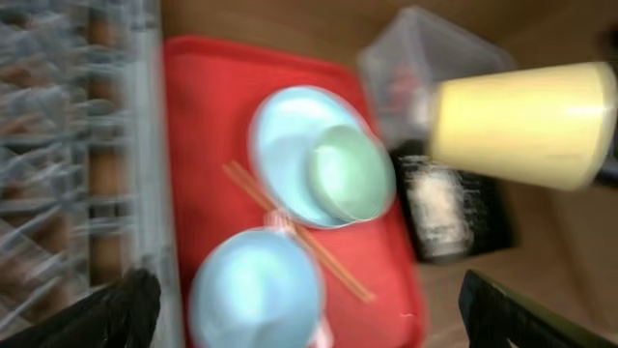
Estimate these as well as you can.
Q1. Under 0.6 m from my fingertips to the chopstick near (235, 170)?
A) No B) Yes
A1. B

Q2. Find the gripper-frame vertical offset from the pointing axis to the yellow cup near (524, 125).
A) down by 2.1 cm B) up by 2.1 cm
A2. B

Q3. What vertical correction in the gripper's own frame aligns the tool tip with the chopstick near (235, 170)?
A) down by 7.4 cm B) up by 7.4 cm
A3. A

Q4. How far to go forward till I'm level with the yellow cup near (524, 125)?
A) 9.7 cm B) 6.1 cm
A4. A

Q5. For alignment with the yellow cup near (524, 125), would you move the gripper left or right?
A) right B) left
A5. A

